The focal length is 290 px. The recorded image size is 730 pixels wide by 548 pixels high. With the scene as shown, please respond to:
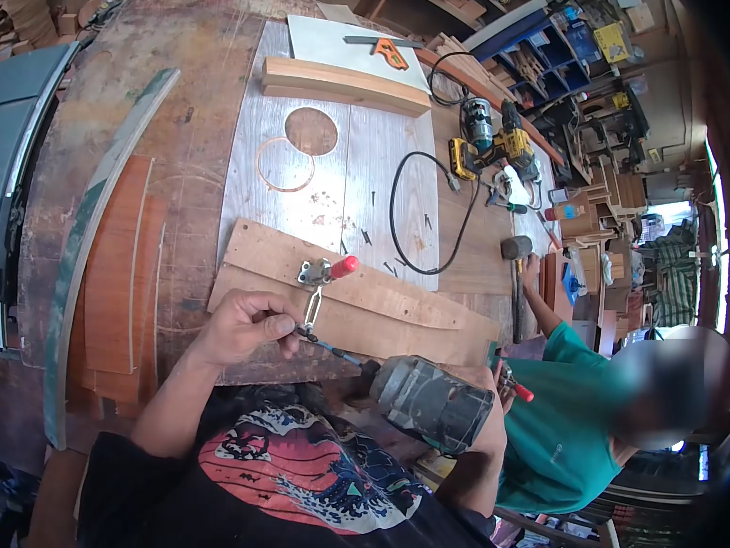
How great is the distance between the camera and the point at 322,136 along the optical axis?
53.3 cm

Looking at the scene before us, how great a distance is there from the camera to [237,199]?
441 mm

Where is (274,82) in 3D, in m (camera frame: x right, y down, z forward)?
(-0.160, -0.361, 0.436)

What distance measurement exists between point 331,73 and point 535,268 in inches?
35.31

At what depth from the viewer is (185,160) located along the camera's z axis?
0.396m

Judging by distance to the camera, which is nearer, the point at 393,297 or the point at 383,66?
the point at 393,297

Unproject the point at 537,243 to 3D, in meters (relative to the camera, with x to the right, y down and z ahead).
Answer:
(0.706, -0.117, 1.017)

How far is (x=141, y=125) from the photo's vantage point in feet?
0.969

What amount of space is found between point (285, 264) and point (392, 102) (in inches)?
17.60

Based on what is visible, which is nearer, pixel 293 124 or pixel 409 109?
pixel 293 124

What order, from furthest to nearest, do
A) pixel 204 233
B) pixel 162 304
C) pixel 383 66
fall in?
pixel 383 66 → pixel 204 233 → pixel 162 304

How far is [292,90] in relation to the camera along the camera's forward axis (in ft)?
1.552

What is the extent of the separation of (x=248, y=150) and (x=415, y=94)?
1.362 ft

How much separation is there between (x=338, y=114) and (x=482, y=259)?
53.8 centimetres

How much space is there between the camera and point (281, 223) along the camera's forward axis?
0.481 m

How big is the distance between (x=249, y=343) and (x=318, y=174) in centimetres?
36.2

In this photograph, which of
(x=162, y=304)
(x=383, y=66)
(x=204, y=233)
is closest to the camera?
(x=162, y=304)

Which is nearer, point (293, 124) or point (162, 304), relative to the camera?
point (162, 304)

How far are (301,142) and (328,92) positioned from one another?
0.424 ft

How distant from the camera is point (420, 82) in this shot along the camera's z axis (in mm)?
670

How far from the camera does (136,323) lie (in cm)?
32.2

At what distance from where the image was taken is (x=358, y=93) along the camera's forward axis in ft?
1.745

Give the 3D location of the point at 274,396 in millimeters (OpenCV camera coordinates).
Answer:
(-167, 233, 493)
